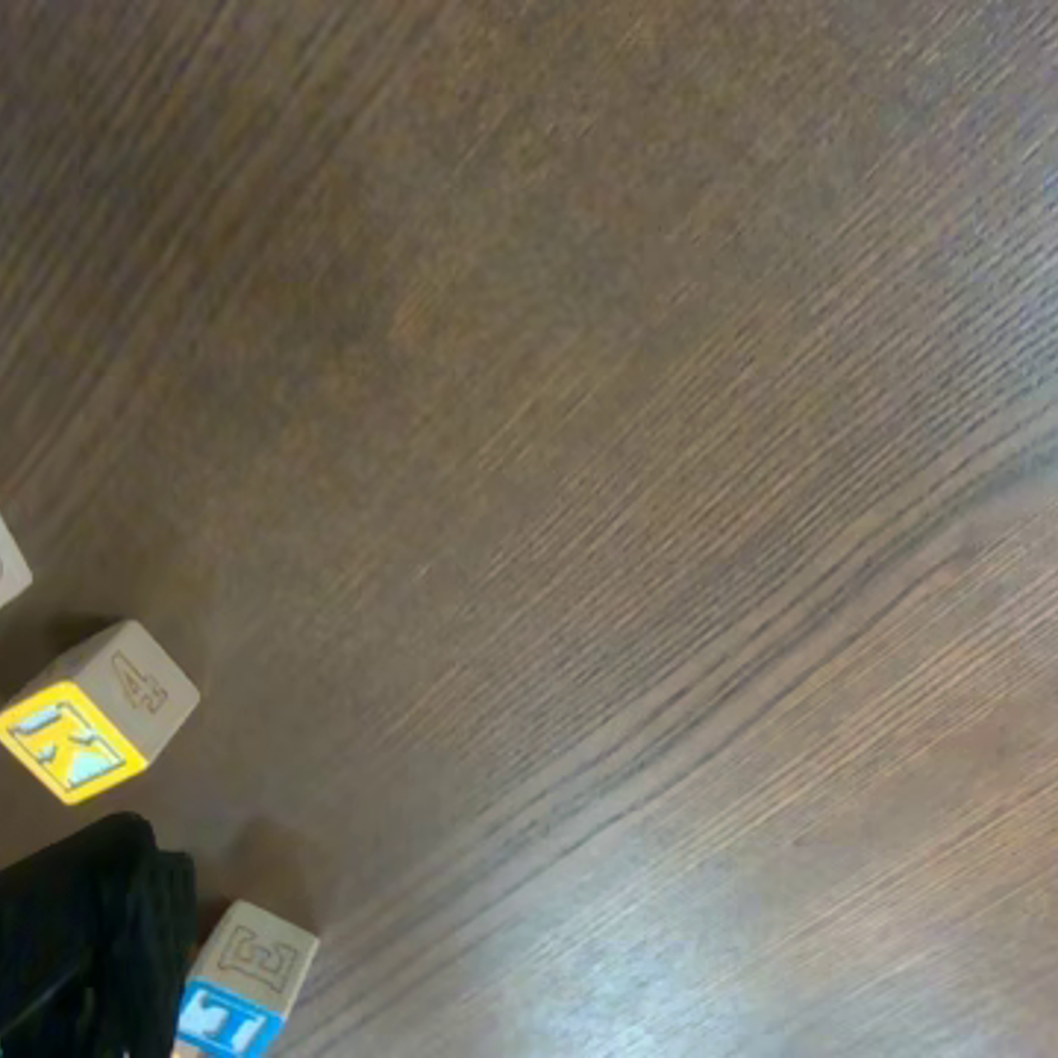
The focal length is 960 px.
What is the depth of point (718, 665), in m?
0.255
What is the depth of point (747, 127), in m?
0.197
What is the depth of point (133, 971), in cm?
8.2
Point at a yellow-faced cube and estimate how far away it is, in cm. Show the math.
Pixel: (98, 715)
Edges: (52, 664), (145, 762)
Span in the image = √((145 − 52)² + (762 − 664)²) = 135 px
Physical span ≈ 3.4 cm
Depth = focal length × physical span ÷ span in the image = 960 × 3.4 ÷ 135 = 24.2 cm
